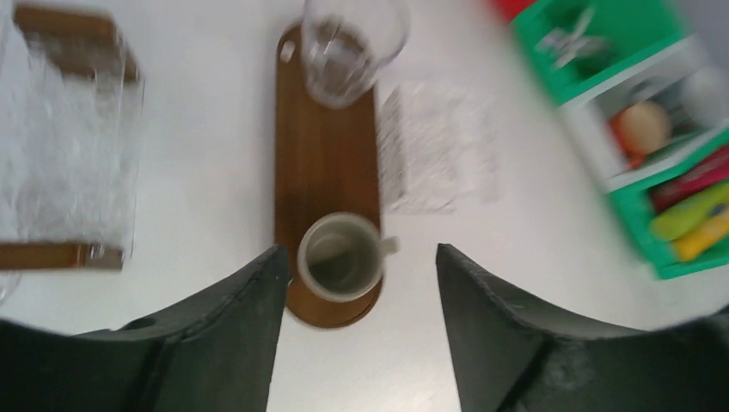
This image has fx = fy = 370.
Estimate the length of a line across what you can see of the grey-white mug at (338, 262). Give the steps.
Real size ≈ 7.0 cm
Edge pixels: (317, 295), (367, 220)
Apparent size = √((367 − 317)² + (295 − 220)²) = 90 px
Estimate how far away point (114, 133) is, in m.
0.33
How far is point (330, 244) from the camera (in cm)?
32.9
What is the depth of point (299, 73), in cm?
36.1
